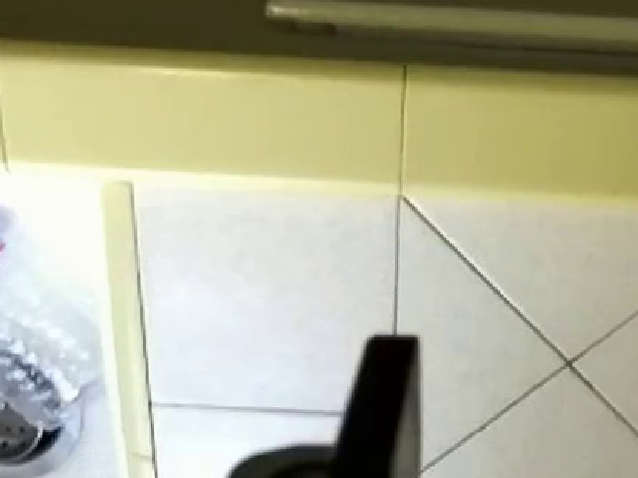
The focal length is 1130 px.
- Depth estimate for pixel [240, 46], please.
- 44.4 centimetres
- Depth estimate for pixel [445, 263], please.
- 47.0 centimetres
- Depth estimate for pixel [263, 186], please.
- 46.2 centimetres
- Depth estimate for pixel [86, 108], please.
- 45.2 centimetres
